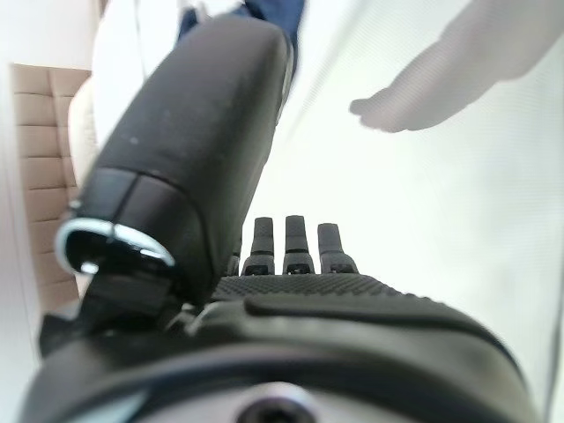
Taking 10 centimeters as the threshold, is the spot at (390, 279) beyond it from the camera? Yes.
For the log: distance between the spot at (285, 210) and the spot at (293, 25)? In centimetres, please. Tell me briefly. I'd say 25.1 centimeters.
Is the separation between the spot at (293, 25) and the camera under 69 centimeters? Yes.
